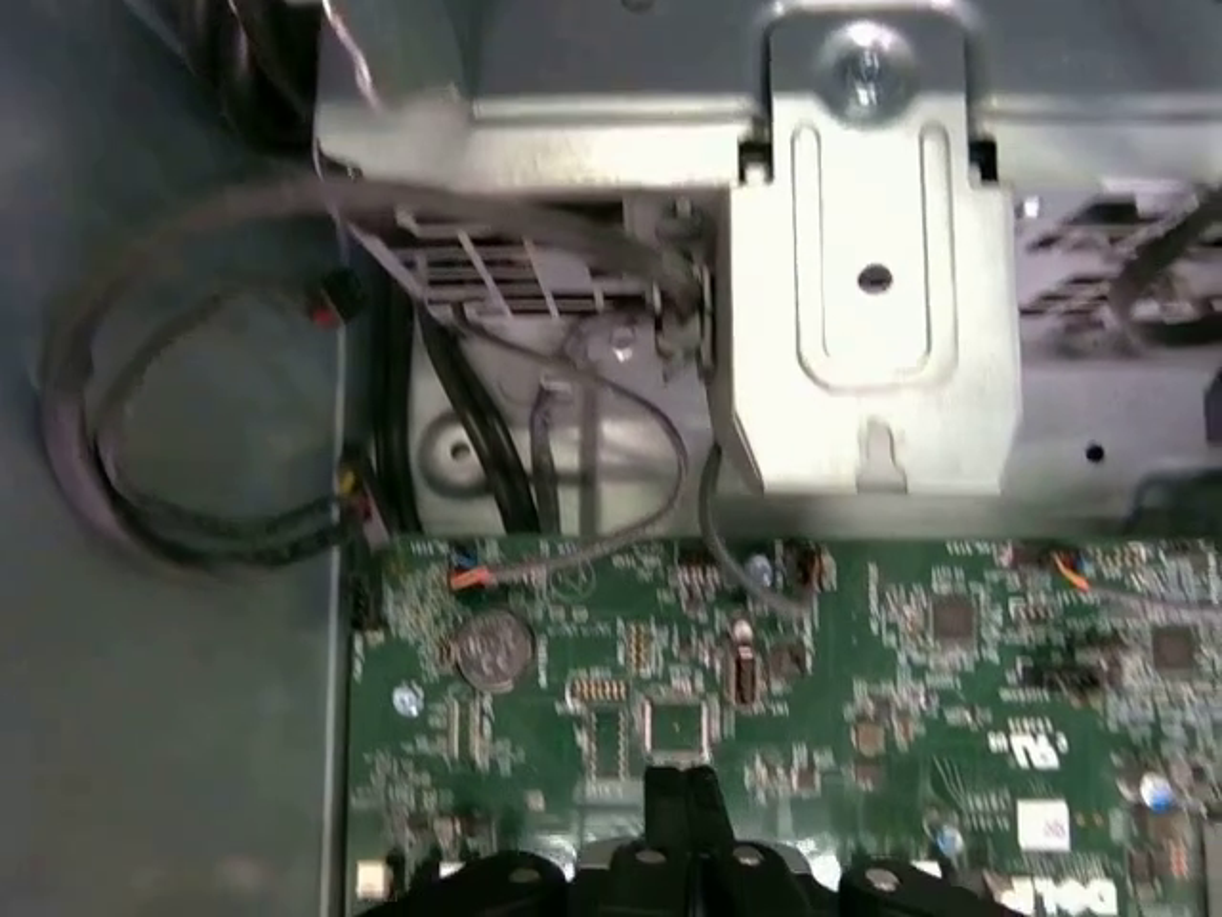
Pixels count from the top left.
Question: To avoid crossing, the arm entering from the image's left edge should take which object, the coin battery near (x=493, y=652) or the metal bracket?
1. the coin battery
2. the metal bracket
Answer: 1. the coin battery

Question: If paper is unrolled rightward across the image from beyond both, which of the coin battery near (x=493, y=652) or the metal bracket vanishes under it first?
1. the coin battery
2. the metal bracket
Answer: 1. the coin battery

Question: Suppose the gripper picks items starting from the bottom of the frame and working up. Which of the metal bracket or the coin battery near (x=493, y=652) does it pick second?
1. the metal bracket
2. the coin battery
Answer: 1. the metal bracket

